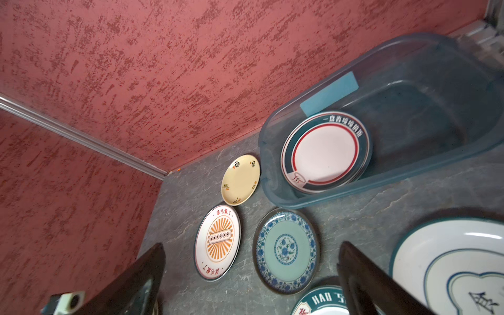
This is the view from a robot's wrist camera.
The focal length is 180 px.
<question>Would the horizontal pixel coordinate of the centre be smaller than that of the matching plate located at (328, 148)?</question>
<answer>yes</answer>
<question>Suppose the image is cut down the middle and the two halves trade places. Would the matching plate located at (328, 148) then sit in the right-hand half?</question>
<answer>no</answer>
